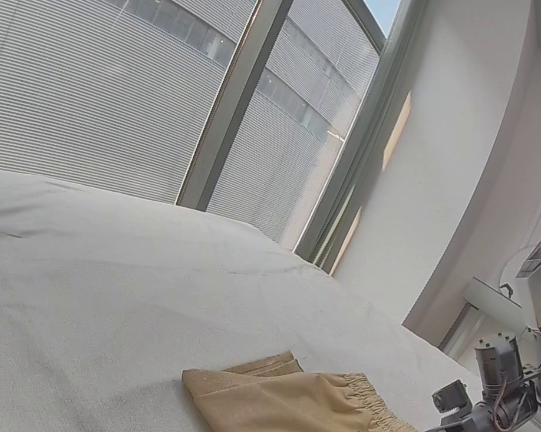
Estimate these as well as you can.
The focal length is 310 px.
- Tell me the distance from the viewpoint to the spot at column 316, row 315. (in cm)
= 70.9
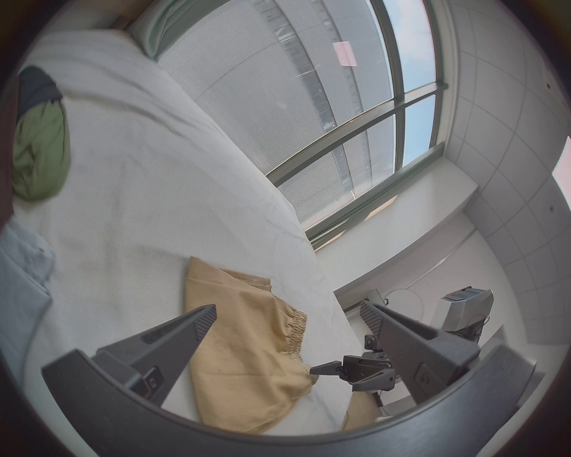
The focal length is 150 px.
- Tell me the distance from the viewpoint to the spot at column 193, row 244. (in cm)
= 24.1
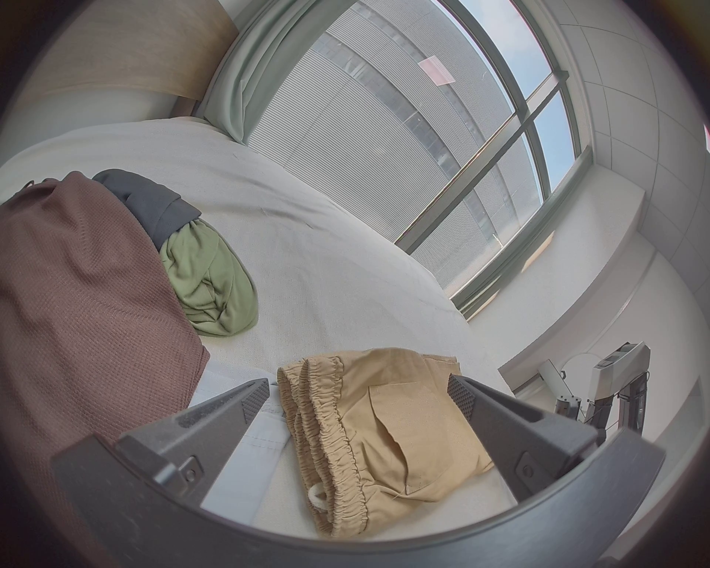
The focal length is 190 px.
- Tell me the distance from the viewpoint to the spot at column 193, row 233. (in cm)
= 16.5
